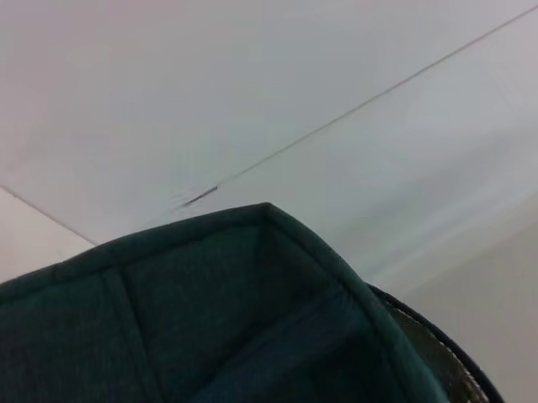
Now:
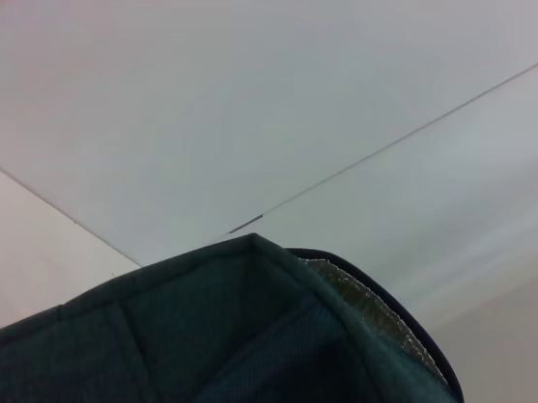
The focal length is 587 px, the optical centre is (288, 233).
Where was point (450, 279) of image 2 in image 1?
[405, 250]
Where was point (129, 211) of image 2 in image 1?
[70, 185]
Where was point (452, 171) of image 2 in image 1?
[405, 142]
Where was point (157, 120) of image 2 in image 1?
[94, 88]
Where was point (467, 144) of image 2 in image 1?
[418, 115]
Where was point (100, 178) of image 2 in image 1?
[35, 150]
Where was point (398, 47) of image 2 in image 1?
[346, 14]
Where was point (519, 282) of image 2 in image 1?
[472, 253]
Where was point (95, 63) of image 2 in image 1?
[20, 26]
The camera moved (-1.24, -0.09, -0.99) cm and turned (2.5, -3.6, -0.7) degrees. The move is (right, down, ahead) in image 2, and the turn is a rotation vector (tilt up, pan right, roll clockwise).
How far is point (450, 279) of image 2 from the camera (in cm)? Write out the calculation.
Same point in image 1: (405, 250)
Lens distortion: small
Without the rotation = (405, 250) rotated by (-2.5, 3.6, 0.7) degrees = (444, 278)
Parallax in x = 444 - 450 = -6 px, too small to triangulate
Estimated depth: about 114.3 cm
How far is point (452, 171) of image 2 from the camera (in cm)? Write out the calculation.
Same point in image 1: (405, 142)
Lens distortion: small
Without the rotation = (405, 142) rotated by (-2.5, 3.6, 0.7) degrees = (444, 169)
Parallax in x = 444 - 452 = -8 px, too small to triangulate
Estimated depth: about 74.1 cm
